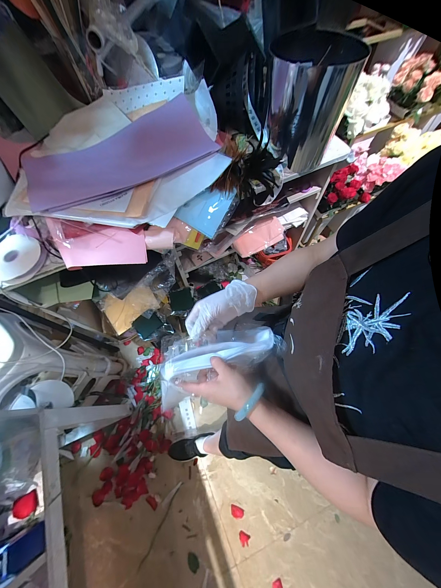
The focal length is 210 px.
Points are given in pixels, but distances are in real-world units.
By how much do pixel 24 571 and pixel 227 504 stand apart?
0.81 meters

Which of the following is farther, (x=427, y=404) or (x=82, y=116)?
(x=82, y=116)

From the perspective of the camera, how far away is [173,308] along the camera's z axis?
1015 millimetres

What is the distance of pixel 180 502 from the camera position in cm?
96.9

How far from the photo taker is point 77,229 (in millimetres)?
580

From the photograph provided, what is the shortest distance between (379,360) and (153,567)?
4.459 ft

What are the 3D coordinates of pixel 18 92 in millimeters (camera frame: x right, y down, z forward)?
(-768, -767, 798)

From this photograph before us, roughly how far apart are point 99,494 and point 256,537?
73.9 cm

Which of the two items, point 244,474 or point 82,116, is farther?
point 244,474

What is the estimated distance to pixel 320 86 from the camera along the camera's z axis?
57.5 centimetres

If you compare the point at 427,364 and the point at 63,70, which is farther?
the point at 63,70

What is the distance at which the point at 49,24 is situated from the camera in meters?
0.72

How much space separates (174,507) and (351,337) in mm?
1230

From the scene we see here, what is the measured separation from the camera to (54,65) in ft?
2.75

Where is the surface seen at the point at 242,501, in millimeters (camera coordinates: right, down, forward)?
(100, 959, 969)

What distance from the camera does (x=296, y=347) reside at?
307 mm

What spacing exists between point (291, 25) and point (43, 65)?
837 mm

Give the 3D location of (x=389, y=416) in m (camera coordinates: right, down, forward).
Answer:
(0.153, 0.111, 0.190)

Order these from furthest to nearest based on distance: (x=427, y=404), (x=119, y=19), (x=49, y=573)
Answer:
(x=119, y=19) > (x=49, y=573) > (x=427, y=404)

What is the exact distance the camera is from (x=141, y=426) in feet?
3.52

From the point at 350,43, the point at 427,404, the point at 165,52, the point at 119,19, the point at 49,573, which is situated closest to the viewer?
the point at 427,404

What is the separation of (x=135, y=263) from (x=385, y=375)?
601 mm

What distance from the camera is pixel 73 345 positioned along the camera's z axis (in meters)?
1.01
